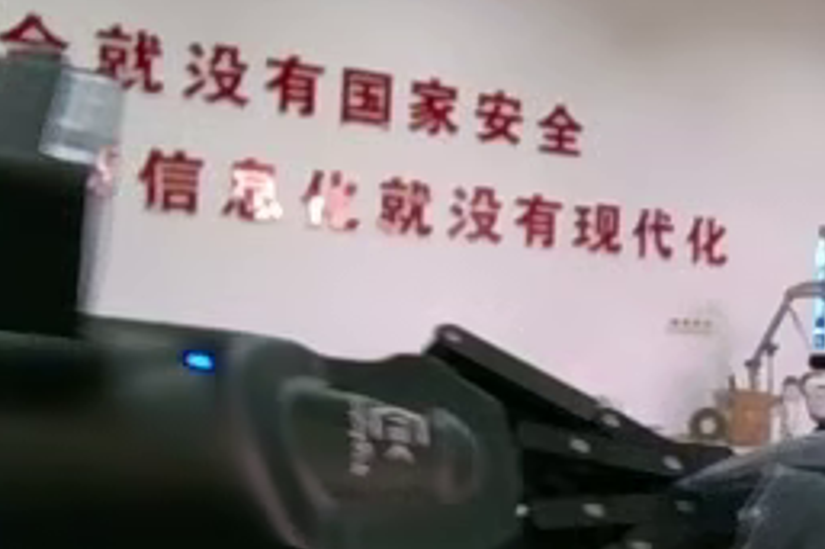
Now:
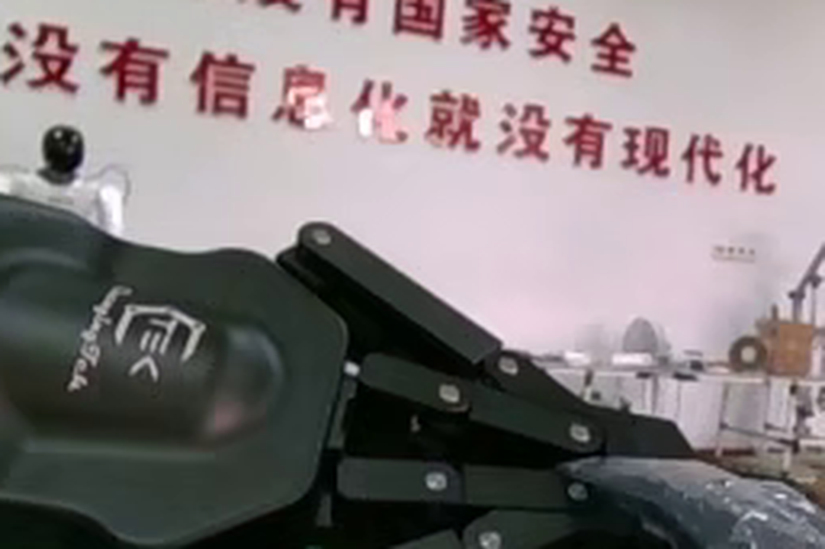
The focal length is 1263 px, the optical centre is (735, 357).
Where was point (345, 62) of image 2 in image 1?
[293, 154]
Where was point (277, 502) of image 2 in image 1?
moved
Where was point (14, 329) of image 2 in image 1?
moved
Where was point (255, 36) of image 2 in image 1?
[202, 132]
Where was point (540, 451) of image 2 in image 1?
moved
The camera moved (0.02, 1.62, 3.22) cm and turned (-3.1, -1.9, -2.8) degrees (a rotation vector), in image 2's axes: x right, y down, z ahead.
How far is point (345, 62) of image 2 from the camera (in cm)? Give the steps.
Same point in image 1: (293, 154)
Lens distortion: small
With the camera's turn undone = (293, 154) rotated by (3.1, 1.9, 2.8) degrees = (347, 65)
Parallax in y = 65 - 62 = 3 px, too small to triangulate
Estimated depth ≈ 572.9 cm
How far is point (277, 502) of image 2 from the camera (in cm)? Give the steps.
Same point in image 1: it moved, so can't triangulate
Estimated depth ≈ 21.2 cm
